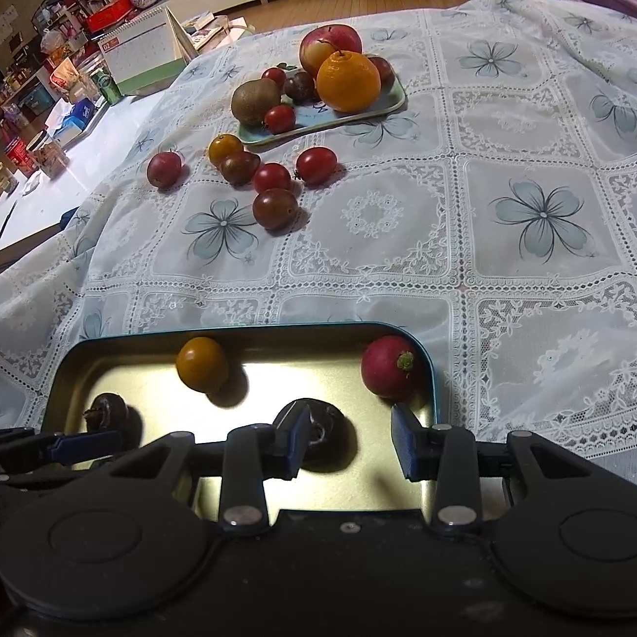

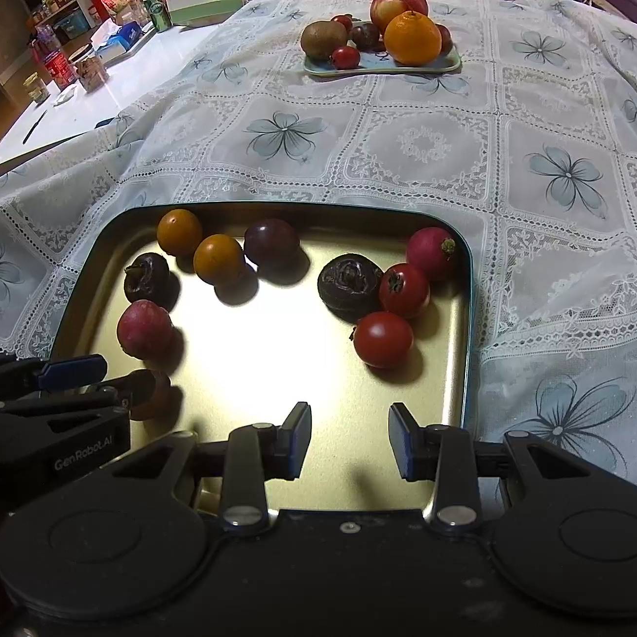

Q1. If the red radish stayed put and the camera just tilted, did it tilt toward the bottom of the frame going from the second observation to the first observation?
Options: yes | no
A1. no

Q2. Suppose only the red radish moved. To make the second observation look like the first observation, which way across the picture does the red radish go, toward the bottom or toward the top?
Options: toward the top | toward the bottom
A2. toward the bottom

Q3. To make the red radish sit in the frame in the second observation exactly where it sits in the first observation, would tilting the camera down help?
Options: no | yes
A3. no

